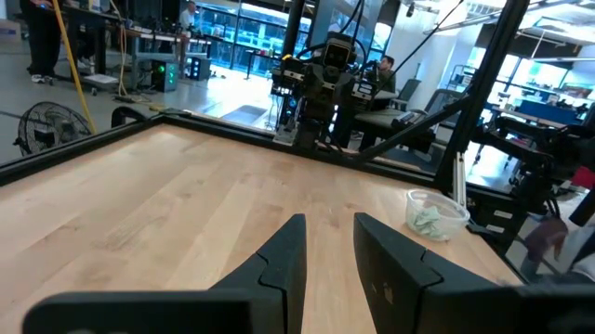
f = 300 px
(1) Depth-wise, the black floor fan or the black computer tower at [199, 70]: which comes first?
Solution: The black floor fan.
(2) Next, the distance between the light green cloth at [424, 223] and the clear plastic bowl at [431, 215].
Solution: Approximately 2.1 cm.
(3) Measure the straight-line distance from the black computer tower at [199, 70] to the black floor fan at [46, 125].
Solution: Approximately 351.0 cm.
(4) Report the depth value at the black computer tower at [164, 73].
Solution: Approximately 433.8 cm.
